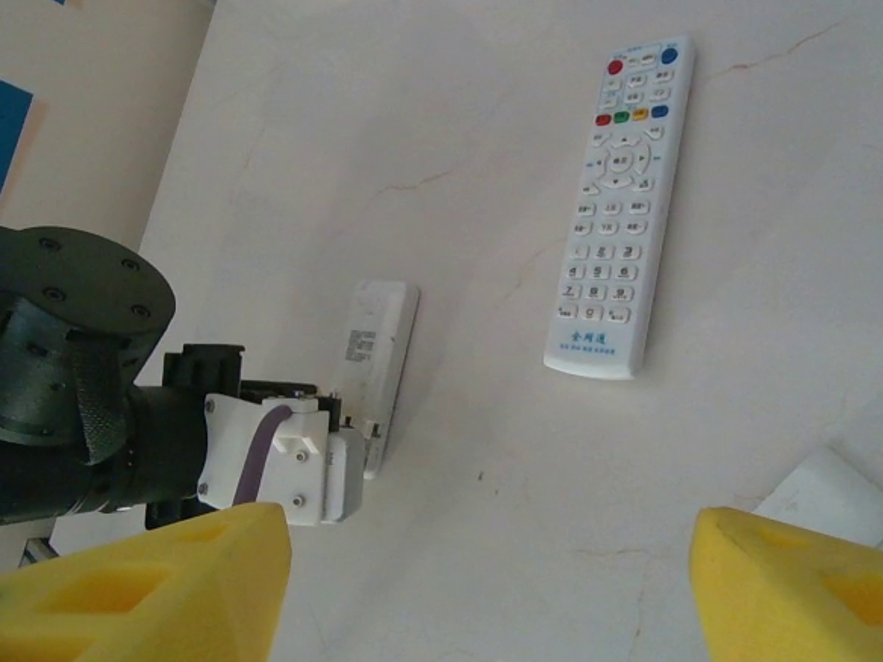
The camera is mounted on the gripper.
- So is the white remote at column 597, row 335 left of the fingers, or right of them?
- Right.
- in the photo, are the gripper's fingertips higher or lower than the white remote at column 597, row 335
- Lower.
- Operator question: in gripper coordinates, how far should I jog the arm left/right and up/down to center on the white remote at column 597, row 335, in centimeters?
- 5.2cm to the right, then 6.3cm down.
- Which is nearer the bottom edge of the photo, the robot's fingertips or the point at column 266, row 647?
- The point at column 266, row 647.
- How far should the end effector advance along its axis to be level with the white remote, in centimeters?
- 18.3cm.
